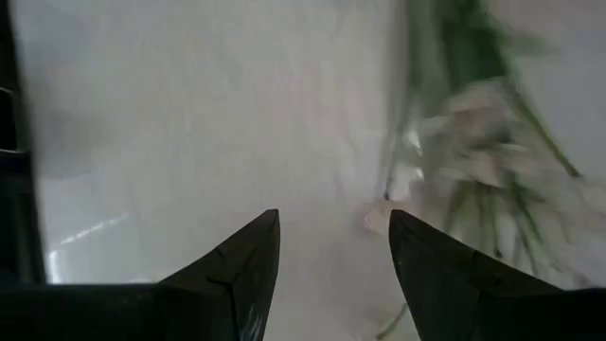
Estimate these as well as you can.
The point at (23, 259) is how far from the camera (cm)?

18.6 centimetres.

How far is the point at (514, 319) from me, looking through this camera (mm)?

49 millimetres.

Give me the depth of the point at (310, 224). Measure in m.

0.175 metres.

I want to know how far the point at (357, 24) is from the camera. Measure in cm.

19.5 centimetres.

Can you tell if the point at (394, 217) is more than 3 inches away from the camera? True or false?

True.

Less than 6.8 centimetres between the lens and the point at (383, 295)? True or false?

False.

